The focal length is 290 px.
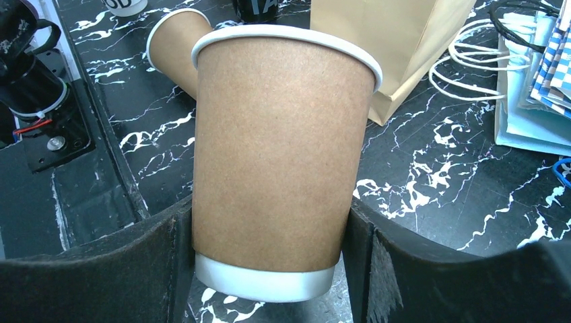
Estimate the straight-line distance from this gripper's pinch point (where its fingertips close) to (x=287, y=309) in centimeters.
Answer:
15.1

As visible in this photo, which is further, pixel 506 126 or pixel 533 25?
pixel 533 25

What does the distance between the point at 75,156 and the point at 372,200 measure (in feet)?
1.107

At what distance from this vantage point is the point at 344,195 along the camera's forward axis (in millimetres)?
111

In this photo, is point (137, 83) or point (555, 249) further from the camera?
point (137, 83)

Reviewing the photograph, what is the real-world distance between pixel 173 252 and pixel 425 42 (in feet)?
0.849

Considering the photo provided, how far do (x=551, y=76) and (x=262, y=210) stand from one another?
0.338 meters

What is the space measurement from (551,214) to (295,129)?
330mm

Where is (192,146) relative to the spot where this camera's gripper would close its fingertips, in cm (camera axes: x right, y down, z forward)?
(-10.0, -3.9, 18.7)

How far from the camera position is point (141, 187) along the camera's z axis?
0.314 metres

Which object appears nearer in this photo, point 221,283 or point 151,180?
point 221,283

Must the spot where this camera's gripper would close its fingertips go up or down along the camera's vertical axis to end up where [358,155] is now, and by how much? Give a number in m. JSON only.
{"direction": "up", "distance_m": 0.021}

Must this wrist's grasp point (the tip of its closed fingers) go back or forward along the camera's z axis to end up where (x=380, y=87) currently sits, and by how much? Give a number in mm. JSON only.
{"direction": "forward", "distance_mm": 148}

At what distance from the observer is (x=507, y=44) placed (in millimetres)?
367

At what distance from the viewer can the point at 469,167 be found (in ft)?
1.032

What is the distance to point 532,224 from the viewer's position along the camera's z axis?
0.931 feet

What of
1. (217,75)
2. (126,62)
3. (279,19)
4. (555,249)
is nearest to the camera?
(555,249)

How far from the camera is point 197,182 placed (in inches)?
4.41

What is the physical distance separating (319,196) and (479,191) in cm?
27.5

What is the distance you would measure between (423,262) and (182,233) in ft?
0.285

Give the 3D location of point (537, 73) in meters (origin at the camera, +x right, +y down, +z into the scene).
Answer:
(0.256, -0.092, 0.293)

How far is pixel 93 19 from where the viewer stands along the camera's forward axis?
455mm

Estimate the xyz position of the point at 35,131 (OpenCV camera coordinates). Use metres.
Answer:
(-0.303, -0.040, 0.349)

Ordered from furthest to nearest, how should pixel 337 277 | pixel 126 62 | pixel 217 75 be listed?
1. pixel 126 62
2. pixel 337 277
3. pixel 217 75

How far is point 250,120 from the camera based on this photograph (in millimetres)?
97

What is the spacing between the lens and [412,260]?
66mm

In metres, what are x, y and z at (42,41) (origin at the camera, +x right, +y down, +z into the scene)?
(-0.314, -0.159, 0.372)
